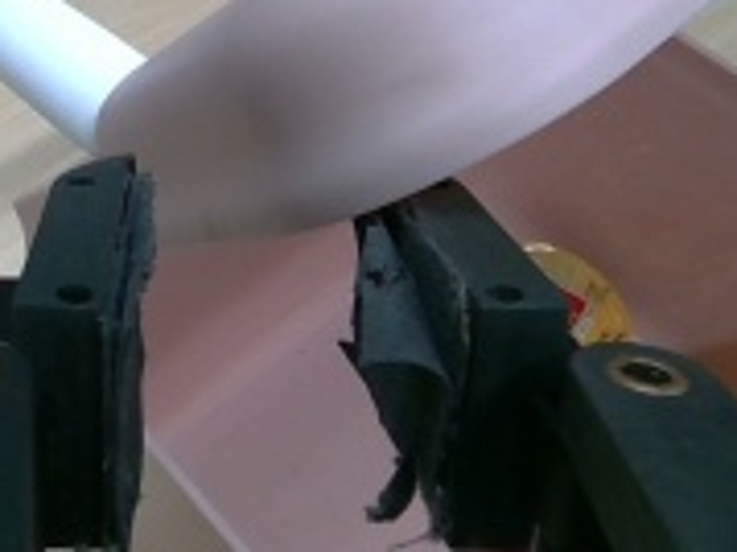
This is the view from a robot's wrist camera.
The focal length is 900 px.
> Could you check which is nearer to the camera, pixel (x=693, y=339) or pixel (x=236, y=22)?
pixel (x=236, y=22)
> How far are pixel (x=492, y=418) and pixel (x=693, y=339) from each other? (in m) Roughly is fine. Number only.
0.31
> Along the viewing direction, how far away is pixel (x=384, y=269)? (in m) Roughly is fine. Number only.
0.10
